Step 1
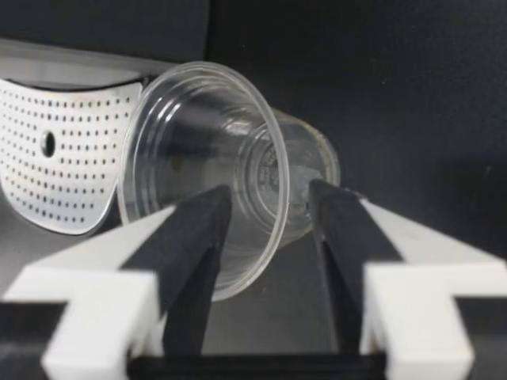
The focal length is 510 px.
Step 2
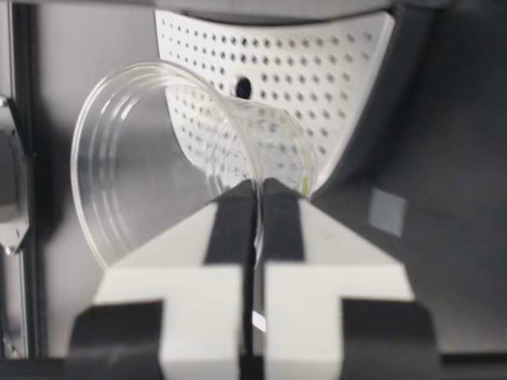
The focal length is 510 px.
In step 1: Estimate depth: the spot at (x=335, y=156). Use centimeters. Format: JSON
{"value_cm": 23.7}
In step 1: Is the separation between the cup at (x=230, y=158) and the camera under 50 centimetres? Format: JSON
{"value": true}
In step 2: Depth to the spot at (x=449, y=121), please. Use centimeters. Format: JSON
{"value_cm": 23.0}
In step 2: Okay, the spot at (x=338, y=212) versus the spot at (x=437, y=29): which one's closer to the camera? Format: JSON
{"value": "spot at (x=437, y=29)"}
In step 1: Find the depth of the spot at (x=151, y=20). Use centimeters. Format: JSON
{"value_cm": 24.8}
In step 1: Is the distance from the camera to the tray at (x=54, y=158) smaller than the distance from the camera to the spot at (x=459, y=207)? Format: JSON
{"value": false}
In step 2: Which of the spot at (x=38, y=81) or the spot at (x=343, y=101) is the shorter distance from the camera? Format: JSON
{"value": "spot at (x=343, y=101)"}
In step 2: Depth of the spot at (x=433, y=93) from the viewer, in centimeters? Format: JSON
{"value_cm": 23.5}
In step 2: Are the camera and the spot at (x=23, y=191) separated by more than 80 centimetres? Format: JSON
{"value": false}
